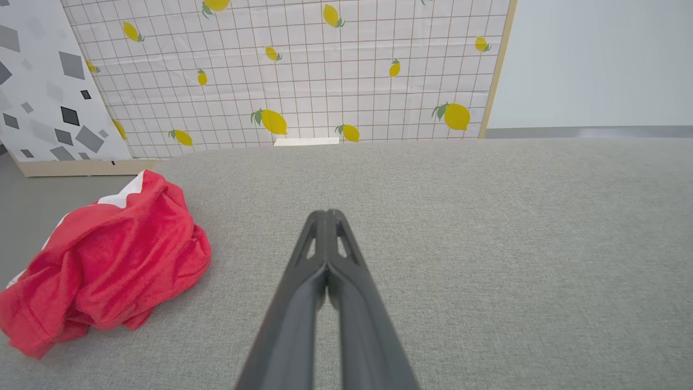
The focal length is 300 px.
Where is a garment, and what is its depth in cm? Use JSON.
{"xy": [106, 264], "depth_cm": 23.1}
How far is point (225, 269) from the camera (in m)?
0.29
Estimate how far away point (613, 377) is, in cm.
18.9
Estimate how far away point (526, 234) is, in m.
0.29
